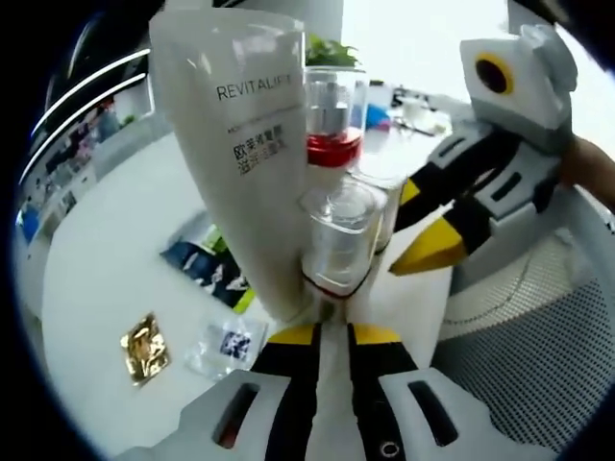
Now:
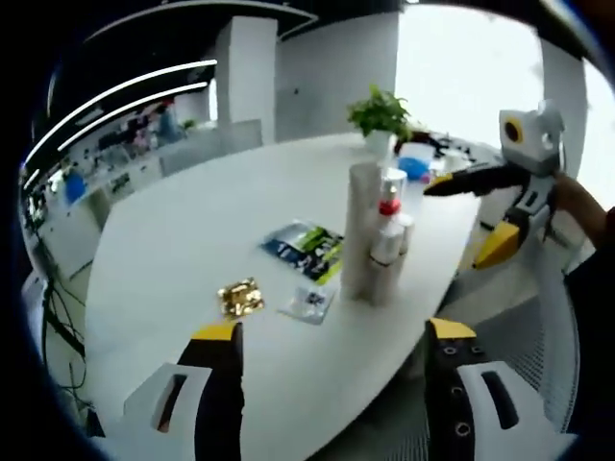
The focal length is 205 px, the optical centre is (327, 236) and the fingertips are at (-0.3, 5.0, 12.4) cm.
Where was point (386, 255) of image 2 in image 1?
[337, 274]
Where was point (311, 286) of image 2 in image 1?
[227, 319]
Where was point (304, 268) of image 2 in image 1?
[215, 285]
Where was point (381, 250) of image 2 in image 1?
[324, 265]
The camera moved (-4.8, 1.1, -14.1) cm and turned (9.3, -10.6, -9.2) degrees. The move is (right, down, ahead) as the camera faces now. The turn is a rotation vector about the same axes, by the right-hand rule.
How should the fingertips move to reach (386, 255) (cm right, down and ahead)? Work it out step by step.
In image 1: (337, 274)
Lens distortion: small
Corrected for the turn = (337, 274) rotated by (-9.3, 10.6, 9.2) degrees = (368, 316)
Shift in y = 316 − 255 = 61 px
Pixels from centre = 316 − 236 = 80 px
Depth = (focal length × move down − pixels from centre × move ahead) / shift = (205 × 1.1 − 80 × (-14.1)) / 61 = (225.5 − (-1128)) / 61 = 1353.5 / 61 = 22.2 cm
Right of the camera ≈ 6.7 cm
Down from the camera ≈ 2.2 cm
Offset = (right, down, depth) − fingertips = (6.7, 2.2, 22.2) − (-0.3, 5.0, 12.4) = (7.0, -2.8, 9.8) cm
Between the fingers? no
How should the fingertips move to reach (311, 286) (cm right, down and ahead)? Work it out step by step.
In image 1: (227, 319)
Lens distortion: too large to triangulate
Depth by eye ≈ 29.6 cm
Right of the camera ≈ -2.4 cm
Down from the camera ≈ 7.4 cm
Offset = (right, down, depth) − fingertips = (-2.4, 7.4, 29.6) − (-0.3, 5.0, 12.4) = (-2.1, 2.4, 17.2) cm
Between the fingers? no
